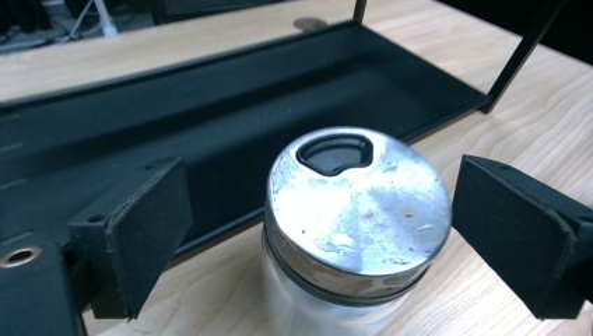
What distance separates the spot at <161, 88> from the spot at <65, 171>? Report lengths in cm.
11.3
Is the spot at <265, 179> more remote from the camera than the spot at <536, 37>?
no
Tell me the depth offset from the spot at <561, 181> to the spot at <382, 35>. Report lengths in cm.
14.9
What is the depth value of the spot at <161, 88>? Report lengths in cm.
28.5
